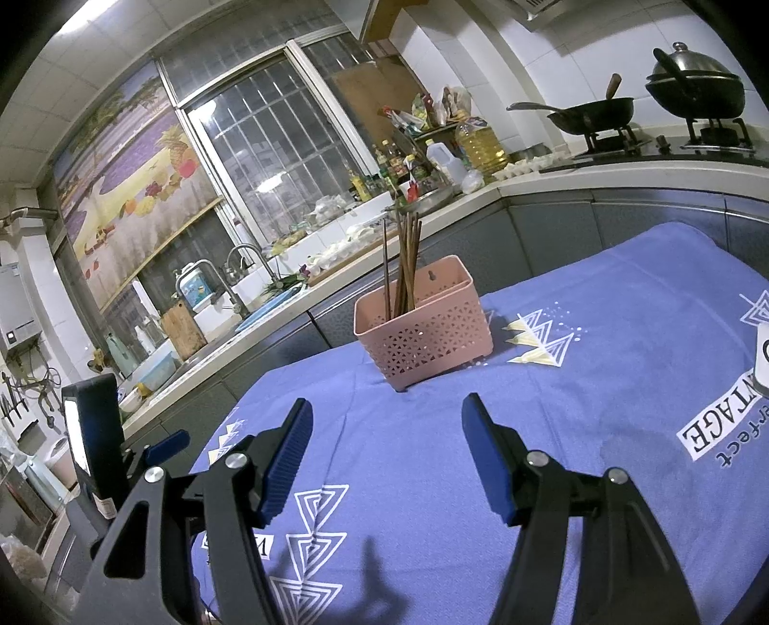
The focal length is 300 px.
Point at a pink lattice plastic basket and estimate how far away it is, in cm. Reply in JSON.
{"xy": [444, 332], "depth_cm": 36.6}
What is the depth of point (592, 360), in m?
0.268
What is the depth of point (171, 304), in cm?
128.0
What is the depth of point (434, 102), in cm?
107.3
